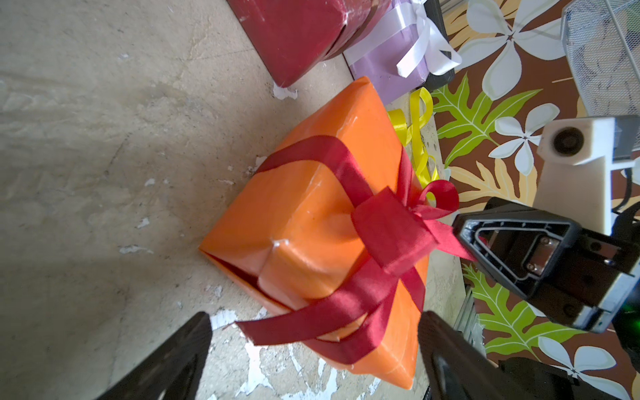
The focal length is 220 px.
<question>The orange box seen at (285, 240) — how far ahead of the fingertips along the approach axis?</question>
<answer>Close to 6 mm.</answer>
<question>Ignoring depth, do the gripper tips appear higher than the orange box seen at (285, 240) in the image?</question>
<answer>No.</answer>
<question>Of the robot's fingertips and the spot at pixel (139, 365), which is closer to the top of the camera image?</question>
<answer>The robot's fingertips are nearer the top of the camera image than the spot at pixel (139, 365).</answer>
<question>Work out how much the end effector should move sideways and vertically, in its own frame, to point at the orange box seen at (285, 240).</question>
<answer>It's 12 mm to the left and 37 mm up in the gripper's frame.</answer>
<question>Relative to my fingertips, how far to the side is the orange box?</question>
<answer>About 12 mm to the left.</answer>
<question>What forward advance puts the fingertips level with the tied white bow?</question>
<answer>That'd be 239 mm.</answer>
